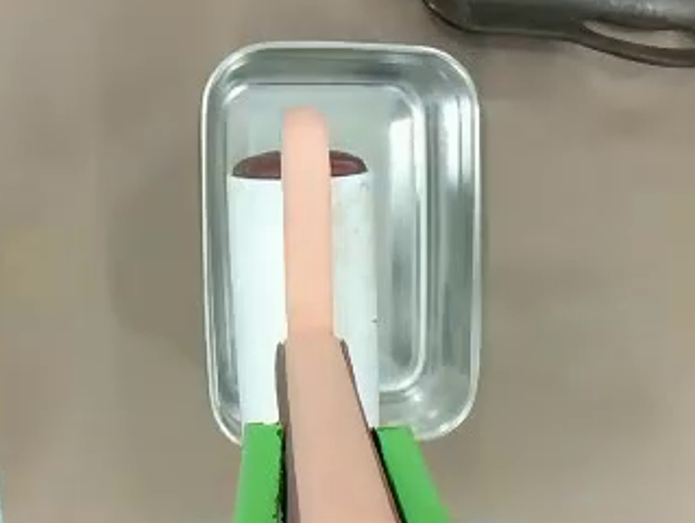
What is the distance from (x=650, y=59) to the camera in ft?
1.293

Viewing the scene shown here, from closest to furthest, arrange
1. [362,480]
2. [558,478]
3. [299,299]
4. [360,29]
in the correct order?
[362,480] < [299,299] < [360,29] < [558,478]

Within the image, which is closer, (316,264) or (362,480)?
(362,480)

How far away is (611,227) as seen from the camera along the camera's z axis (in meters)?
0.441

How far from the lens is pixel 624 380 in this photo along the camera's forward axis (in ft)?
1.490

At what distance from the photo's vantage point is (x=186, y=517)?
1.340ft

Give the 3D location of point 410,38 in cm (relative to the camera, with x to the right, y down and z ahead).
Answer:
(3.3, -11.8, 40.5)

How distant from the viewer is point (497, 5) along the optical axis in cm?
40.4

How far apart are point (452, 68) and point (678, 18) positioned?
0.596ft

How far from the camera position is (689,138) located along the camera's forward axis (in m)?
0.446

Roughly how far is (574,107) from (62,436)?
1.089ft

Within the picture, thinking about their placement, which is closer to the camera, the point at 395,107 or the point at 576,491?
the point at 395,107

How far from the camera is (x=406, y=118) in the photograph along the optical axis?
1.203ft

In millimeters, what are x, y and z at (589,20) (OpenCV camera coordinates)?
(138, -138, 423)

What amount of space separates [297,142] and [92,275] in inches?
9.18

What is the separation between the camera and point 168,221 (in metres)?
0.389

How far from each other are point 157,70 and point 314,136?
222 mm

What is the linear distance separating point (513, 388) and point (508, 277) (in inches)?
2.53

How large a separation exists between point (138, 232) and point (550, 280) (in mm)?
226

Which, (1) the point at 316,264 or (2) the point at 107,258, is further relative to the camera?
(2) the point at 107,258

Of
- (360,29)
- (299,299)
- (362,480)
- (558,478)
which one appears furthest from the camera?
(558,478)

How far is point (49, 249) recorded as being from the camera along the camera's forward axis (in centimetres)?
37.8

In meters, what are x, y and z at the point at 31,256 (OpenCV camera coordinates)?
(-0.159, -0.003, 0.376)
